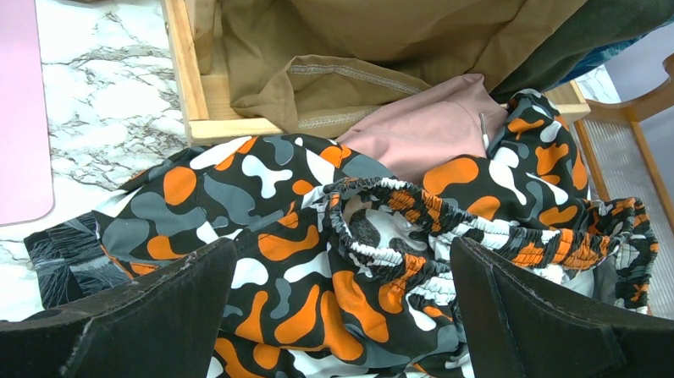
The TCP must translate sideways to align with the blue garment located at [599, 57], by 24.3 centimeters to the right.
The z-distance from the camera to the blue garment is 35.6 centimeters.
